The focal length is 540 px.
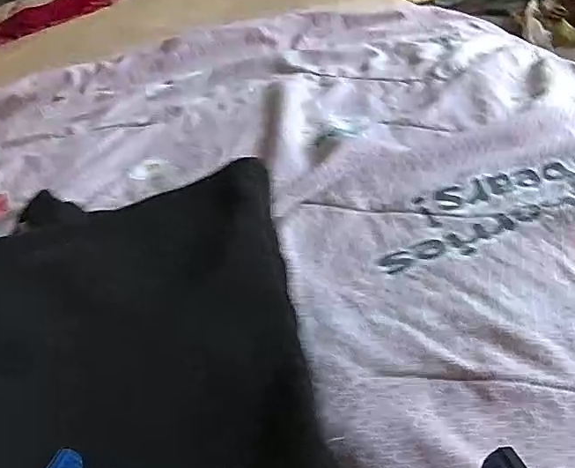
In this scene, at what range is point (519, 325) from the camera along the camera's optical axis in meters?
0.20

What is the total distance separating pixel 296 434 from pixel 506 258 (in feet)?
0.46

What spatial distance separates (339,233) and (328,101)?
0.20 m

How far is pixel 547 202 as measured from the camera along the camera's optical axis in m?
0.27

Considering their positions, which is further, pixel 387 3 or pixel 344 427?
pixel 387 3

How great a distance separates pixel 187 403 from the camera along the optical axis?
0.18 metres

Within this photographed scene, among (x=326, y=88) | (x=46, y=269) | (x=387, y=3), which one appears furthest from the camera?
(x=387, y=3)

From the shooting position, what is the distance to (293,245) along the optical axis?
0.897 feet

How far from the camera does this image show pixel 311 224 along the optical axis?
0.942 feet

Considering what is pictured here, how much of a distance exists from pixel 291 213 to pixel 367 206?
1.63 inches

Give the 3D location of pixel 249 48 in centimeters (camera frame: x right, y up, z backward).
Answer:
(-4.3, 21.5, -60.0)

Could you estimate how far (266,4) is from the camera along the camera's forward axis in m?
0.95

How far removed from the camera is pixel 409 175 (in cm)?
30.9

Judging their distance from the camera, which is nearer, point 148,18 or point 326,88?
point 326,88

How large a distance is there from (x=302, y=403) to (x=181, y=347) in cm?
5.8

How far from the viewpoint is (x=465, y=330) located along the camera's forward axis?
0.662ft

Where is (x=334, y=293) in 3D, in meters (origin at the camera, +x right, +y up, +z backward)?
(0.021, -0.026, -0.240)

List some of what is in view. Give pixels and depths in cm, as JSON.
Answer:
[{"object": "bedspread", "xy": [550, 435], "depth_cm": 15.6}]
